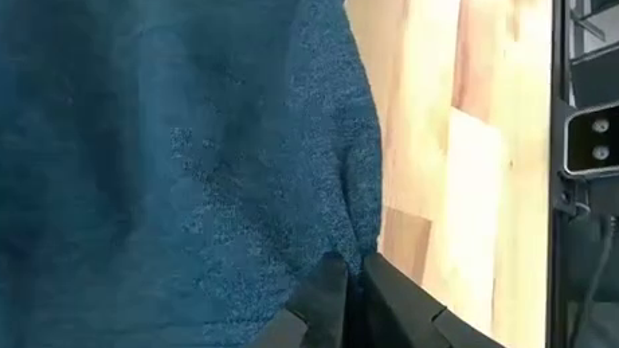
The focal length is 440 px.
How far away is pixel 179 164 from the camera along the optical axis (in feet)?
0.476

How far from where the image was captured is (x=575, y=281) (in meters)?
0.272

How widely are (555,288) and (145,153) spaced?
0.257m

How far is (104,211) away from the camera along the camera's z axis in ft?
0.473

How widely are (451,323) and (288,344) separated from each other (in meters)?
0.027

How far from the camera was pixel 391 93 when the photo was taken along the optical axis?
0.754ft

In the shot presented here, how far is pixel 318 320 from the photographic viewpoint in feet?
0.225

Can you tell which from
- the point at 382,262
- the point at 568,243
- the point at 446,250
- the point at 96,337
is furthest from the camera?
the point at 568,243

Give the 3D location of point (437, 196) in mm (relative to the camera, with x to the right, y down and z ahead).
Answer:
(69, 12, 234)

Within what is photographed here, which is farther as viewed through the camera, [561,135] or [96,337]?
[561,135]

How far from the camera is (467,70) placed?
0.868ft

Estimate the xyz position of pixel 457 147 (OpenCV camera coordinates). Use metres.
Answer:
(0.084, -0.015, 0.248)

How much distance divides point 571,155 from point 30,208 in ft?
0.956

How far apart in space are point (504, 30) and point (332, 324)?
281mm

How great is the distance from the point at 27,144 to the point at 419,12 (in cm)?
20.7

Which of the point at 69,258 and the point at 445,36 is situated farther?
the point at 445,36

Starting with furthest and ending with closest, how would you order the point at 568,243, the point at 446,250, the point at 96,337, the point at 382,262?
1. the point at 568,243
2. the point at 446,250
3. the point at 96,337
4. the point at 382,262

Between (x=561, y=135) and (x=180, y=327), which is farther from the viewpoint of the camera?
(x=561, y=135)

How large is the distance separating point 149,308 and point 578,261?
262 millimetres

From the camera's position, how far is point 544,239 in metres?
0.274

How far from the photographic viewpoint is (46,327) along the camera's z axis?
13.1 cm

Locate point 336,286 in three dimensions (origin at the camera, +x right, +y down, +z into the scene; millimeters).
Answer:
(5, 22, 83)

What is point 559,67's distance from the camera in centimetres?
31.3
